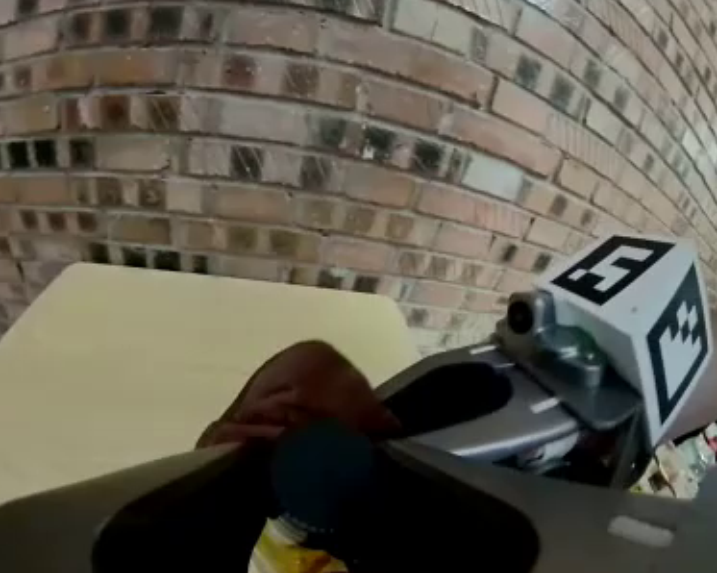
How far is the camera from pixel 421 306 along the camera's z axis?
59.9 cm

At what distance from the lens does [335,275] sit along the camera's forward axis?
516mm

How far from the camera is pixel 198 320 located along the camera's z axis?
0.369m

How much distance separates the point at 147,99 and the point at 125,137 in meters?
0.065

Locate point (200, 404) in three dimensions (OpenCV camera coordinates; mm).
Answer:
(-168, 129, 268)

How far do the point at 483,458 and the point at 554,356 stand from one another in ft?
0.212

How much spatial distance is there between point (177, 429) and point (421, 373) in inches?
9.69

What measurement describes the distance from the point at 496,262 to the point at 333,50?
0.468 meters

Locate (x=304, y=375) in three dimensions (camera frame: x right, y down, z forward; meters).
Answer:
(-0.023, 0.039, 0.120)

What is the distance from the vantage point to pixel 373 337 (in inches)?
17.74

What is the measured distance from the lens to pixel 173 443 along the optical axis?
223 millimetres

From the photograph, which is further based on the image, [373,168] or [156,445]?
[373,168]

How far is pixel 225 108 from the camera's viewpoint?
330 mm

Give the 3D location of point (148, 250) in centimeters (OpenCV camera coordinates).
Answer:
(-35.2, -6.6, 41.2)

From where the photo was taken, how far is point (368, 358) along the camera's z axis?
0.407m

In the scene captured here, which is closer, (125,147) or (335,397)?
(335,397)

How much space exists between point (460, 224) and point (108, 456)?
23.07 inches

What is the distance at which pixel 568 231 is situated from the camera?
0.563m

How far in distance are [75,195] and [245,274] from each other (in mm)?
320

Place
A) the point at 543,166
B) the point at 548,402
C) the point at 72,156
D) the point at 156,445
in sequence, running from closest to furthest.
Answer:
1. the point at 548,402
2. the point at 156,445
3. the point at 72,156
4. the point at 543,166

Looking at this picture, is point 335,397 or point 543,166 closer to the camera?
point 335,397

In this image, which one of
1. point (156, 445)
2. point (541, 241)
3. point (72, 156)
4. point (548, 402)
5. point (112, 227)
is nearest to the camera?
point (548, 402)

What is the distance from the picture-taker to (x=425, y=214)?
18.92 inches
